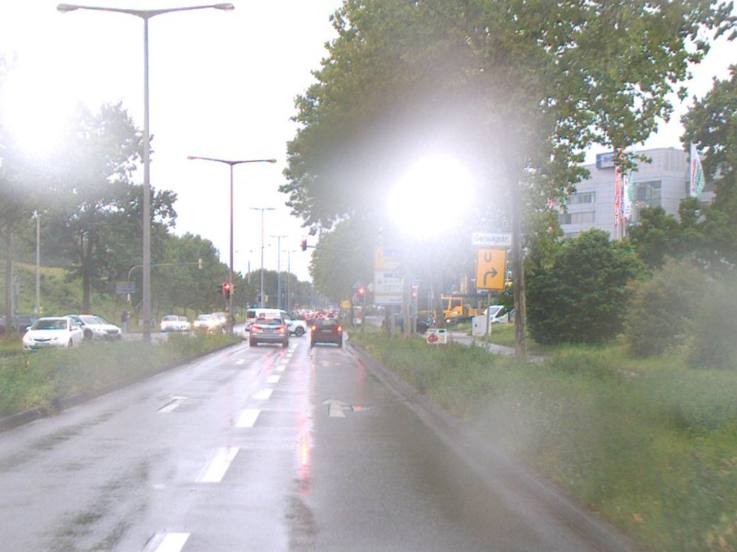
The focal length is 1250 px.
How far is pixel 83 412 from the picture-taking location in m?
19.0

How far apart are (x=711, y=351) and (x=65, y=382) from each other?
21.5 meters

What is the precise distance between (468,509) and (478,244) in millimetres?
4688

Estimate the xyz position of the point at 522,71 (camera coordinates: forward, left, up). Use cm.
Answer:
(2143, -263, 333)

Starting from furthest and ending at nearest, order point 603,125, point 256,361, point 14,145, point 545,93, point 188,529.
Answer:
point 256,361, point 14,145, point 603,125, point 545,93, point 188,529

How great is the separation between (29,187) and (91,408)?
34.5 meters

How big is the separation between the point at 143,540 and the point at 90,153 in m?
51.7

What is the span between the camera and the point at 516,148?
20862 millimetres

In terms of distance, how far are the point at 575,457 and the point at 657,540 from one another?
2787 millimetres

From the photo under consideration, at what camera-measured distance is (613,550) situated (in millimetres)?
8422

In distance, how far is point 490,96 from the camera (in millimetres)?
21467

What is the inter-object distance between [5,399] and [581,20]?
8794mm

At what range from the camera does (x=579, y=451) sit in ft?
35.0

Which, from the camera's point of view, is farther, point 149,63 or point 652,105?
point 149,63

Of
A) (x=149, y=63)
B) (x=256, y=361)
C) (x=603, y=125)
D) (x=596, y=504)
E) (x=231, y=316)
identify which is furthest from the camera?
(x=231, y=316)

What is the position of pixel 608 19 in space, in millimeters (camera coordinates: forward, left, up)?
(14198, -2702, 2756)

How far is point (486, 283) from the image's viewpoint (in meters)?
23.1

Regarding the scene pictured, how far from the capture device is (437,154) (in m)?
23.0

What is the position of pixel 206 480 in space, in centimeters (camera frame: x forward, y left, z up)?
(1153, 151, -182)

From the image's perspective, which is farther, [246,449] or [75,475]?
[246,449]

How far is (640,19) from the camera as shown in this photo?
48.1 ft

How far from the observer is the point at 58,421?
57.7 feet

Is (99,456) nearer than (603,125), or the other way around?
(99,456)
